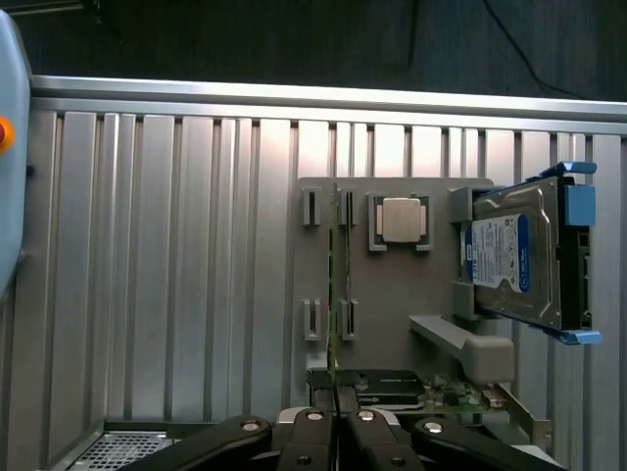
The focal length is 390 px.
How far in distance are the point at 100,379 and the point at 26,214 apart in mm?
182

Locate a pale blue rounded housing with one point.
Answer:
(8,217)

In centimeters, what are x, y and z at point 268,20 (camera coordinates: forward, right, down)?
(127.7, -14.6, -73.3)

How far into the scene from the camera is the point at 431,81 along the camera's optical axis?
4.264 ft

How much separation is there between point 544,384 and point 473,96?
315 millimetres

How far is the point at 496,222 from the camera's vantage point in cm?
32.1

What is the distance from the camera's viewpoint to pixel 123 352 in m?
0.384

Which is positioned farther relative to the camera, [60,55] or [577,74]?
[577,74]

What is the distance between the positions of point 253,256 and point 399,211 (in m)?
0.153

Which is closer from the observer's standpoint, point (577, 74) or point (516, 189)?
point (516, 189)

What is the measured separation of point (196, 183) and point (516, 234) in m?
0.297

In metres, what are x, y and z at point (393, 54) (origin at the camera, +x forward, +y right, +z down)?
(1.294, 0.272, -0.626)

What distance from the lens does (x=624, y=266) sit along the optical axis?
1.358ft

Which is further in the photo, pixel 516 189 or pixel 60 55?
pixel 60 55

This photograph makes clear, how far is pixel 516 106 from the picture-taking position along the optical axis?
1.351 ft

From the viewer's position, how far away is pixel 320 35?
1282 mm

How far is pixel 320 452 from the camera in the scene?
0.285 ft

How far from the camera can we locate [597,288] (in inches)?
16.19
